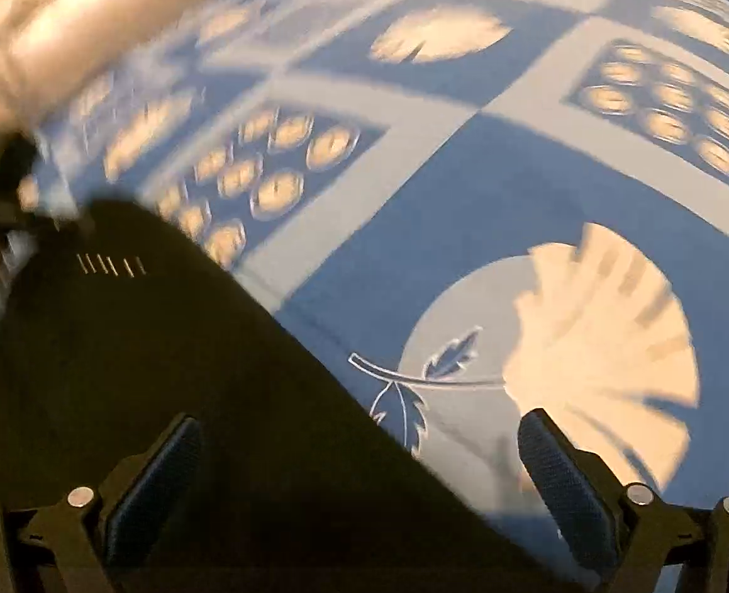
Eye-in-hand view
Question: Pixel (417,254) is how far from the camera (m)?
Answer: Approximately 0.197m.

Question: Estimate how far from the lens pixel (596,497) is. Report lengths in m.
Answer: Close to 0.065m.

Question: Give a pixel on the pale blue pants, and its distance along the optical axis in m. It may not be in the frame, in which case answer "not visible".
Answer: not visible

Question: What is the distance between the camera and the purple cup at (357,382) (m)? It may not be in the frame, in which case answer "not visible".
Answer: not visible

